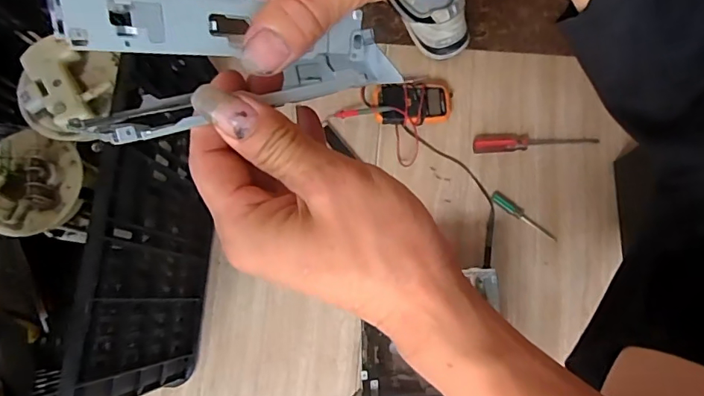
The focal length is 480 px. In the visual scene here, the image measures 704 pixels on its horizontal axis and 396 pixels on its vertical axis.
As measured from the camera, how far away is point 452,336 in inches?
7.35

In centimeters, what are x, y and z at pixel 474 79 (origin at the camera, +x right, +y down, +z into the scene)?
(20.1, -19.2, 76.8)

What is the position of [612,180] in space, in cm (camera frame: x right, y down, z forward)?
(39.9, -2.7, 70.1)

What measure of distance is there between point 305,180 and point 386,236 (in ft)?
0.130

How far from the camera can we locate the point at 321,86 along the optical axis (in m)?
0.234

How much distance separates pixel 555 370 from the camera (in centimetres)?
20.1

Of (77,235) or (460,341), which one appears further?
(77,235)

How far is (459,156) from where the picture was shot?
742 millimetres

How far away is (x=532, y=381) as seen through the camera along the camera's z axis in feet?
0.629

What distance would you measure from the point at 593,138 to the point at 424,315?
65.1cm

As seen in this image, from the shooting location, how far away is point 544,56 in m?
0.763

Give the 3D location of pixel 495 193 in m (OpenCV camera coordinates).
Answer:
(0.224, -0.007, 0.726)

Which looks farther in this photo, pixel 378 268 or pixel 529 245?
pixel 529 245

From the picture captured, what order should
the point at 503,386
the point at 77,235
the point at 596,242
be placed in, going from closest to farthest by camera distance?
1. the point at 503,386
2. the point at 77,235
3. the point at 596,242

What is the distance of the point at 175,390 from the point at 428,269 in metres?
0.621

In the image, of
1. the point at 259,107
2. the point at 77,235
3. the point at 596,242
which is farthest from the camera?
the point at 596,242

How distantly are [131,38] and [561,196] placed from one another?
0.657 m

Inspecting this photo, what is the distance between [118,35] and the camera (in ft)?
0.621

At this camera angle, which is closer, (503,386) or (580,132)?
(503,386)

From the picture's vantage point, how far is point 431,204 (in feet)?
2.400

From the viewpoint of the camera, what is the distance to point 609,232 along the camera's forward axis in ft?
2.236

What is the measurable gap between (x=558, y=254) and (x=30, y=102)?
0.682m

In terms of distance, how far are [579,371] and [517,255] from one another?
0.863 feet
